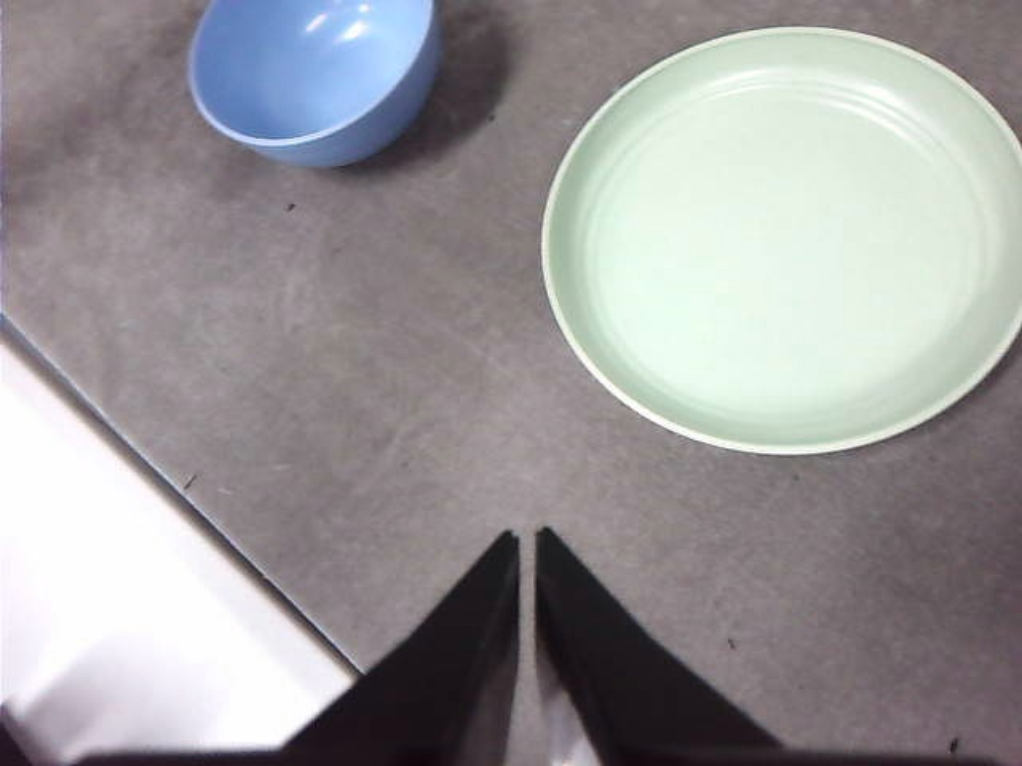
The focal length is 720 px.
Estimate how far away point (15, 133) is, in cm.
47.6
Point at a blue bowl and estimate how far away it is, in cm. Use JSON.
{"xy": [307, 80], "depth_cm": 42.1}
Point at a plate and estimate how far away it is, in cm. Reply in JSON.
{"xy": [783, 222], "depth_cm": 33.1}
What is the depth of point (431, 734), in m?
0.068
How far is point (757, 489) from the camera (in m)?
0.300
